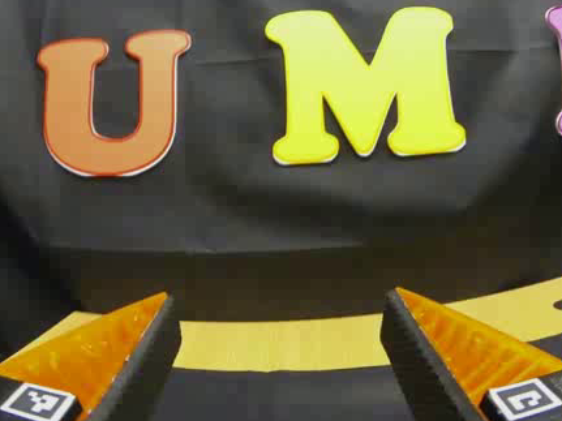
<question>What's the range from the camera to the wooden table seen at (290, 342) (inches)? Roughly is fine. Leave out the unit.</question>
<answer>27</answer>
<question>What's the range from the camera to the surface at (226, 278) (inches)? Roughly is fine. Leave out the unit.</question>
<answer>29</answer>
<question>What's the range from the camera to the surface at (389, 413) (inches)? Roughly is fine. Leave out the unit.</question>
<answer>17</answer>
<question>What's the range from the camera to the surface at (511, 321) (inches)? Roughly is fine. Leave out the unit.</question>
<answer>25</answer>
<question>What's the range from the camera to the surface at (241, 38) (inches)? Roughly is fine. Leave out the unit.</question>
<answer>25</answer>
<question>What's the range from the camera to the black cloth wall seen at (290, 227) (inches)? Roughly is fine. Leave out the unit.</question>
<answer>28</answer>
